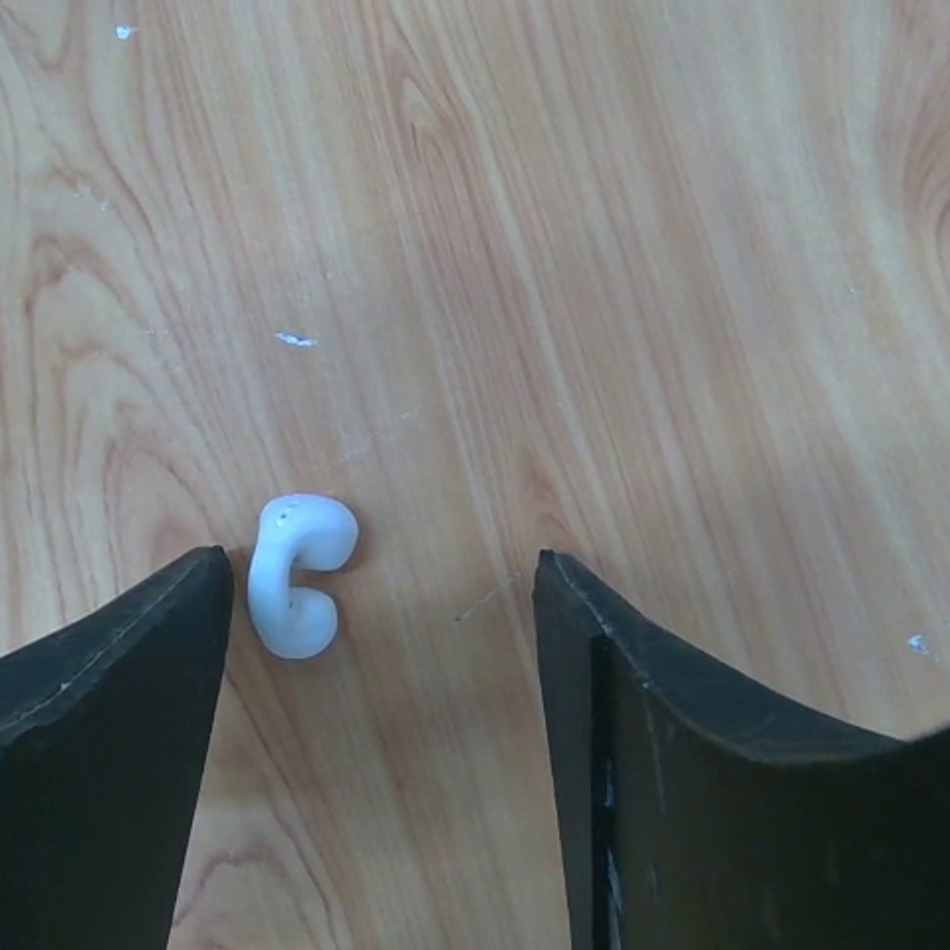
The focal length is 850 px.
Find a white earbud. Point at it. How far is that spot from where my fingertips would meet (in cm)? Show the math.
Where the fingertips would meet: at (373, 574), depth ≈ 14.9 cm
White earbud: at (308, 526), depth ≈ 14.9 cm
Ahead = object depth - fingertip depth = 14.9 - 14.9 = 0.0 cm
Right of the fingertips ≈ -1.1 cm
Down from the fingertips ≈ -0.8 cm
Distance = √(ahead² + right² + down²) = √(0.0² + (-1.1)² + (-0.8)²) = 1.4 cm
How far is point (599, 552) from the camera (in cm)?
15.5
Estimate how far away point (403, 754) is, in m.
0.15
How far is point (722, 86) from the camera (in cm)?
15.5
